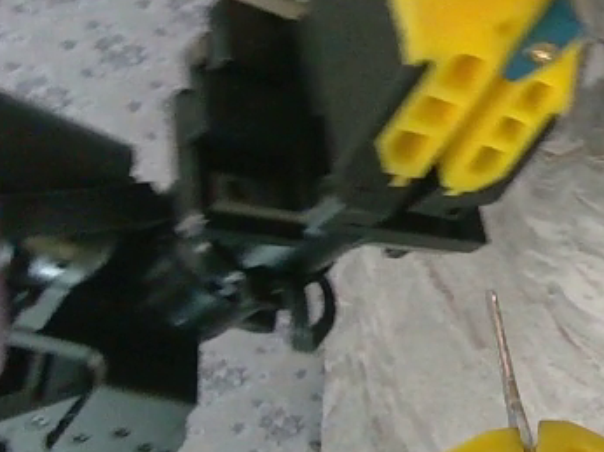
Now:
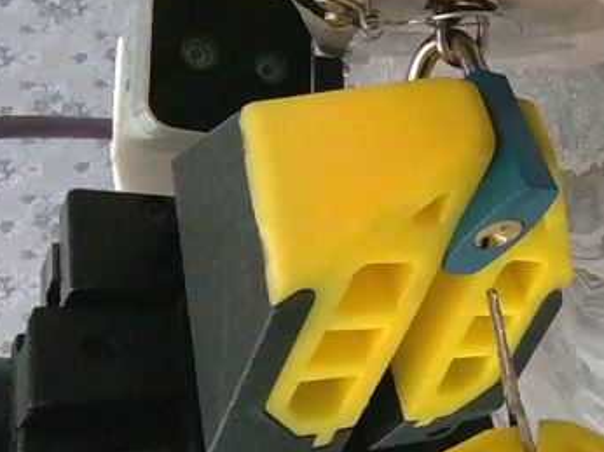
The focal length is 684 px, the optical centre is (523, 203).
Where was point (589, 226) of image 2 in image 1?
hidden
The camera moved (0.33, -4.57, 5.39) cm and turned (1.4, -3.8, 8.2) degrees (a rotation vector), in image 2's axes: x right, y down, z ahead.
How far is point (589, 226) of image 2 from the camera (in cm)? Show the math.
In image 1: hidden, so can't triangulate
Depth ≈ 26.0 cm
